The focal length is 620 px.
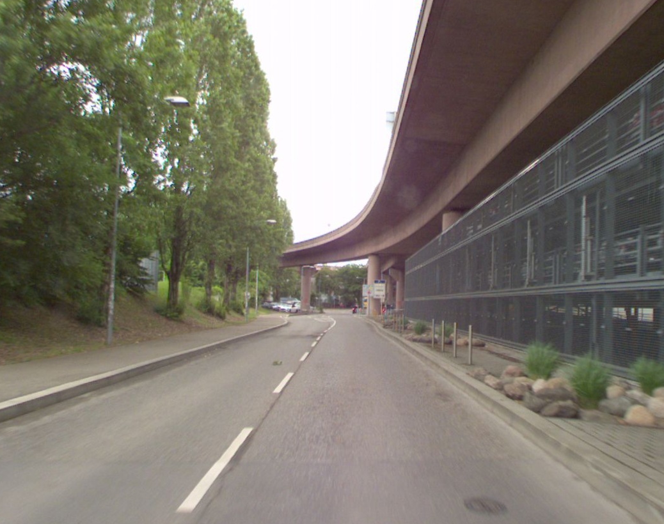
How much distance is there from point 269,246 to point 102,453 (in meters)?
49.5

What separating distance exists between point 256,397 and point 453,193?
105ft

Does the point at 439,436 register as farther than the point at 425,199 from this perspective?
No

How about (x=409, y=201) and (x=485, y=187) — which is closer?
(x=485, y=187)

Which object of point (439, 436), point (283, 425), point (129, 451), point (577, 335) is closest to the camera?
point (129, 451)

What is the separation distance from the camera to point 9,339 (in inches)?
733

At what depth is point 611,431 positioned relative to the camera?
6540mm

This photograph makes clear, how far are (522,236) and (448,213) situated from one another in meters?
23.5

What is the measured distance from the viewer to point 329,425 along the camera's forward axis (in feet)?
24.7

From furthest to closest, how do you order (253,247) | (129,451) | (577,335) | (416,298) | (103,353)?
(416,298), (253,247), (103,353), (577,335), (129,451)

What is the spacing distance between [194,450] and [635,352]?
9.34 metres

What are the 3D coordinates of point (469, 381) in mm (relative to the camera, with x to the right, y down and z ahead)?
(2399, 2041, 10599)

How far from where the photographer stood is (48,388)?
9.90 m

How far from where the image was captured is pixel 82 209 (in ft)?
65.8

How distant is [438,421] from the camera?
7.80 m

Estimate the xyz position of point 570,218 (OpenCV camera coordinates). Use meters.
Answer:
(6.21, -1.10, 16.08)

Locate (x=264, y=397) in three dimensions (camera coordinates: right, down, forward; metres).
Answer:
(-1.07, 2.17, 9.90)

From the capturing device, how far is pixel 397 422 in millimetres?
7711

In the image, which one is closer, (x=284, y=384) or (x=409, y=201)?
(x=284, y=384)

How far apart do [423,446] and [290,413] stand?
2.61 meters

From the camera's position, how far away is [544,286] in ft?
58.6

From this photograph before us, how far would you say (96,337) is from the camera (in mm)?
23070

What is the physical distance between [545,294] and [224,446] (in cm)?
1329
